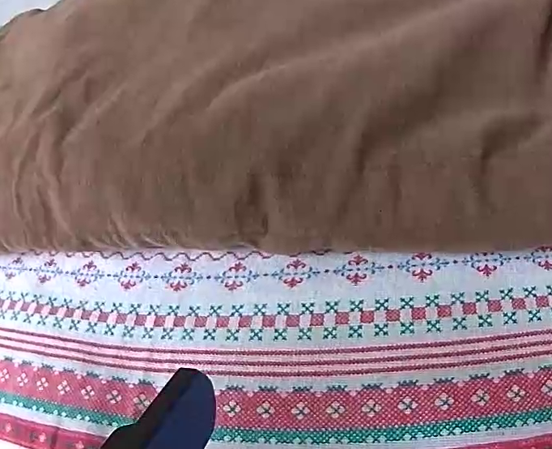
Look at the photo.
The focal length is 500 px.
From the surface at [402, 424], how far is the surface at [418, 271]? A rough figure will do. Just about 7 centimeters.
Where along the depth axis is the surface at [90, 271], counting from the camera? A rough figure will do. Estimated at 27 centimeters.
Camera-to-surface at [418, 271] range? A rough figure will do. Depth: 23 centimeters.
